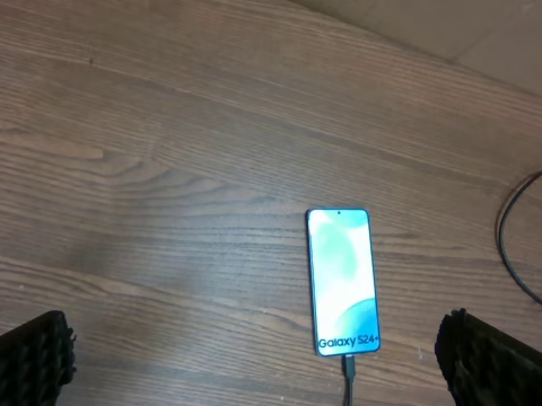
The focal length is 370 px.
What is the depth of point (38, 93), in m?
0.369
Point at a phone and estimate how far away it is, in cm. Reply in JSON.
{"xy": [346, 325], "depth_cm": 39.4}
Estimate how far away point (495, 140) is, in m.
0.505
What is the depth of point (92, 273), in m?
0.350
